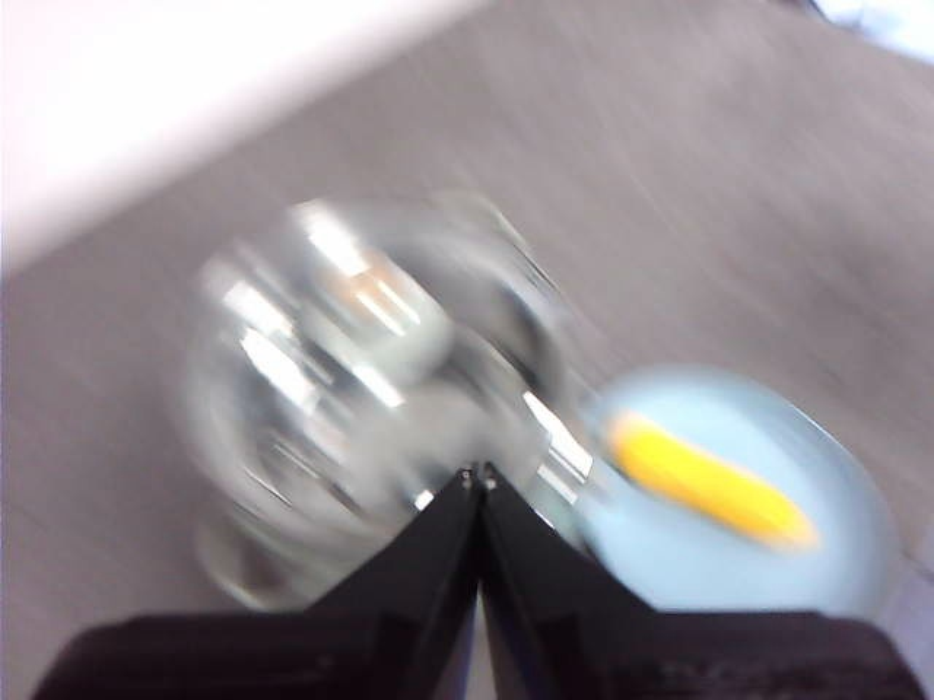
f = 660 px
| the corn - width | 0.043 m |
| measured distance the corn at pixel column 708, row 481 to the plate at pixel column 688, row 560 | 0.055 m |
